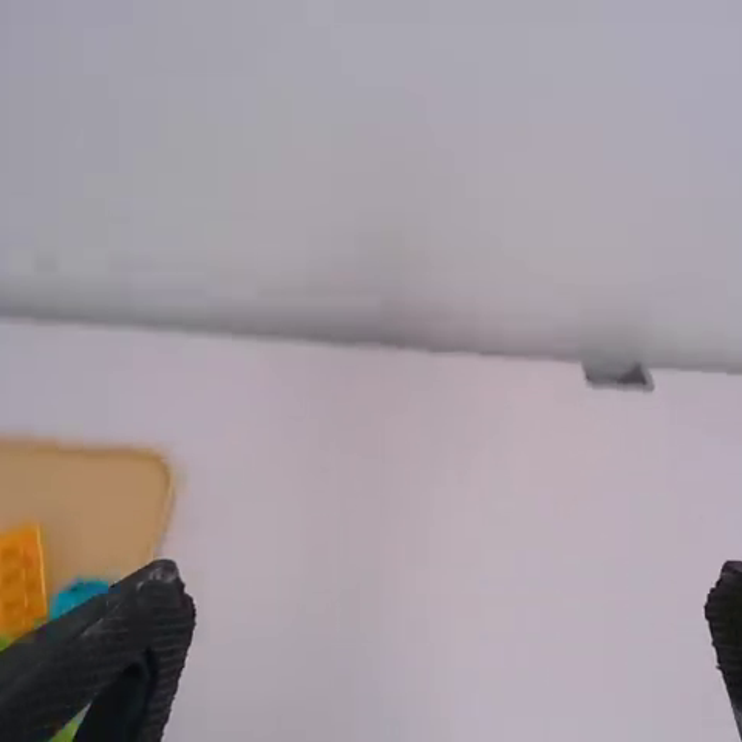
Is the orange brick near (x=11, y=582) inside 86cm of the manipulator's finger tips? Yes or no? Answer: Yes.
